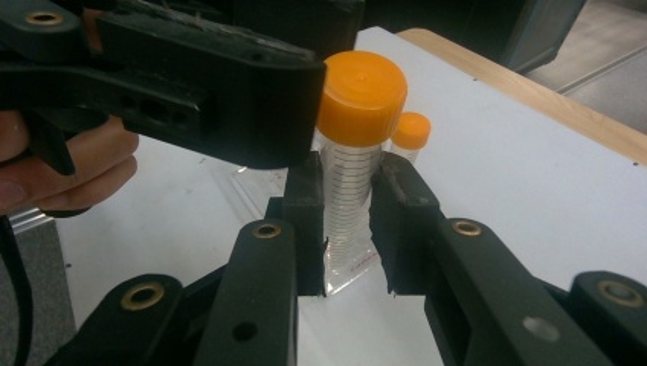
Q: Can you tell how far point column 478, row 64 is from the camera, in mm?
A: 513 mm
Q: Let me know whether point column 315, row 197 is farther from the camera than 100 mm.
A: nope
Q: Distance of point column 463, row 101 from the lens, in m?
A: 0.410 m
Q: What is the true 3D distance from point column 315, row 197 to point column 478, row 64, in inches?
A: 21.2 in
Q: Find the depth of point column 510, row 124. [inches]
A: 15.0 in
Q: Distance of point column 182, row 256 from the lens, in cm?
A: 25.7 cm
